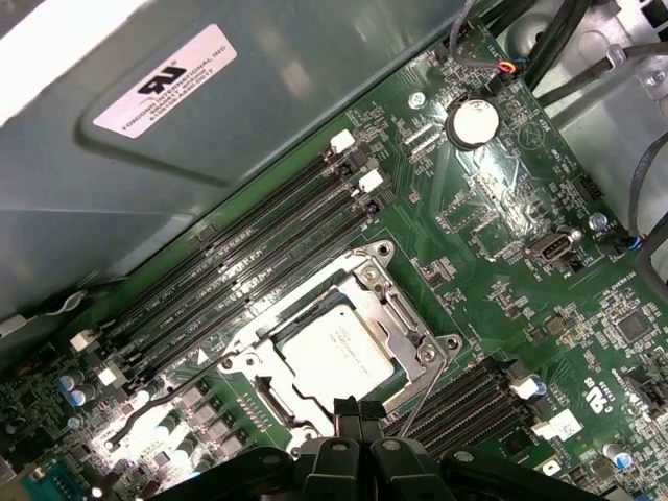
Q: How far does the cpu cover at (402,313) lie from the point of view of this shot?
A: Around 192 millimetres
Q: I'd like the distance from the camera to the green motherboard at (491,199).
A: Around 191 millimetres
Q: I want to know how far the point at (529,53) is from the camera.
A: Around 197 millimetres
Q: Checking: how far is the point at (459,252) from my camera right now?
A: Around 194 millimetres
